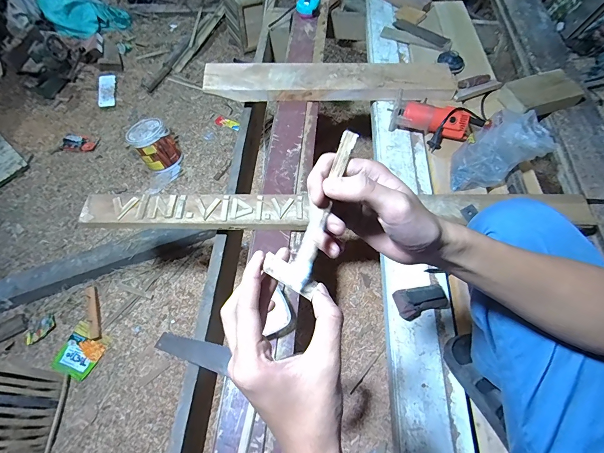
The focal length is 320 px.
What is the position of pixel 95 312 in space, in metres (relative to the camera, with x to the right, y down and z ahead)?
(-0.815, 0.342, 1.281)

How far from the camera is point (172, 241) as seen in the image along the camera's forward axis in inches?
54.67

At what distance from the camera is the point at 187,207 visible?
77.5 centimetres

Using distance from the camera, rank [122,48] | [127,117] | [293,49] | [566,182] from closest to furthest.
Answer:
[566,182]
[293,49]
[127,117]
[122,48]

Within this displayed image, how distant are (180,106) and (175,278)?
3.492 ft

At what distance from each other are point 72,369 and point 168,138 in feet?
3.362

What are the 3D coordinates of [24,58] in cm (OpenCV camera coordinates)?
(-147.9, -89.7, 172.8)

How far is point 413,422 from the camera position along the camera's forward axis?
1.934 ft

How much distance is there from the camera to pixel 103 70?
6.496 ft

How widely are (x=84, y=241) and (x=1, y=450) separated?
81.0 cm

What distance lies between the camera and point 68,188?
162.1cm

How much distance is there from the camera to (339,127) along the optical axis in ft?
4.944

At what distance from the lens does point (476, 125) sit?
0.884m

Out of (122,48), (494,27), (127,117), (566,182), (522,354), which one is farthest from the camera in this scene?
(122,48)

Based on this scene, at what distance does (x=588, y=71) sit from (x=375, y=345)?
190.5cm

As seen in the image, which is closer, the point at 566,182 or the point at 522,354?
the point at 522,354

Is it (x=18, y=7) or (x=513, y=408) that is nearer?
(x=513, y=408)

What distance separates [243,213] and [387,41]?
32.83 inches

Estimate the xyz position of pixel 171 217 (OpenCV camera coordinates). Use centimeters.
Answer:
(-30.8, -2.1, 76.3)

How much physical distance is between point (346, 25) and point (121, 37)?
5.593 feet

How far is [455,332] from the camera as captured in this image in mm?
676

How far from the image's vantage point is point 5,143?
169.6 centimetres

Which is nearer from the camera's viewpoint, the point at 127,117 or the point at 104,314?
the point at 104,314
